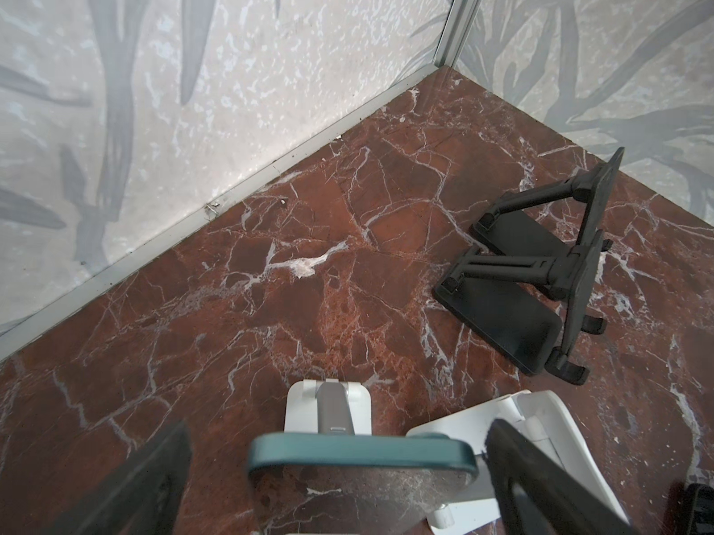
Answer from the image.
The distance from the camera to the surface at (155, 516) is 7.7 cm.
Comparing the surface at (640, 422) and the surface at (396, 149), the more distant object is the surface at (396, 149).
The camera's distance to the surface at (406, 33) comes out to 45.0 cm.
